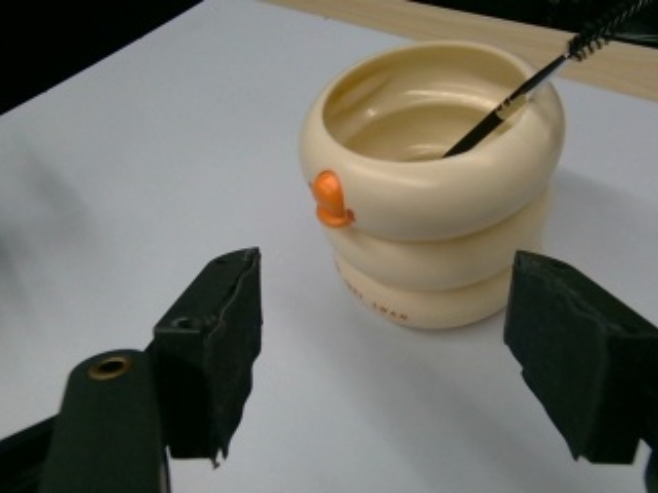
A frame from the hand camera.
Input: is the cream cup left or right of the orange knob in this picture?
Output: right
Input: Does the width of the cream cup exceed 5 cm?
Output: yep
